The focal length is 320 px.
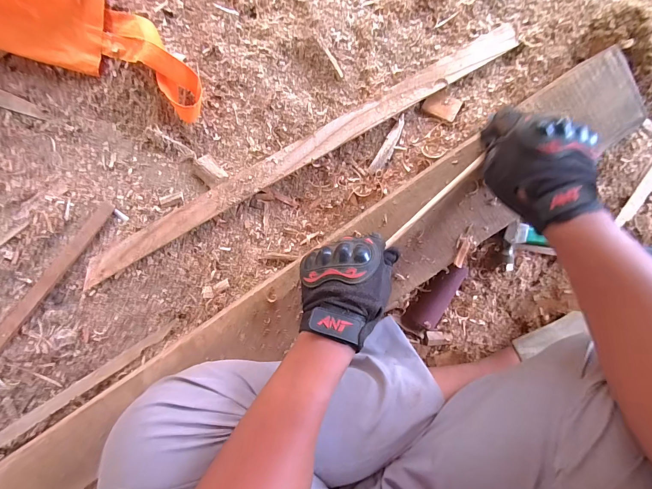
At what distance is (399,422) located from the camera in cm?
39.7

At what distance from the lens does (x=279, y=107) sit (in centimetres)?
47.9

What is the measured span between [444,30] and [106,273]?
62.5cm

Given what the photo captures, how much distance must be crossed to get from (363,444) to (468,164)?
37.2 cm

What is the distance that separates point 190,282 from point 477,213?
428 millimetres

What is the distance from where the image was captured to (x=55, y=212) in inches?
18.55

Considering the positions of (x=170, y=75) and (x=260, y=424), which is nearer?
(x=260, y=424)

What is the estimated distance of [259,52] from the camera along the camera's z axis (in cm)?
47.1

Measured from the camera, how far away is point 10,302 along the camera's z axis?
47.7 cm

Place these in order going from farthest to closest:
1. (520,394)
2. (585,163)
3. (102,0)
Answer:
(102,0)
(520,394)
(585,163)

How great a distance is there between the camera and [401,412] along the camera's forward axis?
403mm

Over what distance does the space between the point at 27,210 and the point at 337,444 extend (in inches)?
21.45

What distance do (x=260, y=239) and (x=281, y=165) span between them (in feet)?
0.39

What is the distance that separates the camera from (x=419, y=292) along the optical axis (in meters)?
0.48

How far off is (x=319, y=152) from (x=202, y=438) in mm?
380

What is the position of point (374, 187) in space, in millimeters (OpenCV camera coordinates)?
(74, -87, 488)

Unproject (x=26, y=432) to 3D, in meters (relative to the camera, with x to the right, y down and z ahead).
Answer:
(-0.456, 0.286, 0.486)

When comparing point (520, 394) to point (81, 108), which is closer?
point (520, 394)

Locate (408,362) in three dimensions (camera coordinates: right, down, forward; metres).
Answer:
(0.118, 0.168, 0.458)

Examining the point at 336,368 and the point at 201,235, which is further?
the point at 201,235

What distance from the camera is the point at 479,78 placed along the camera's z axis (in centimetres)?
47.5

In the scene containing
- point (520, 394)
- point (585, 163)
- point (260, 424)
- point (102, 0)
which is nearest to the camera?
point (260, 424)

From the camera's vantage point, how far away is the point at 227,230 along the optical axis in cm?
49.0
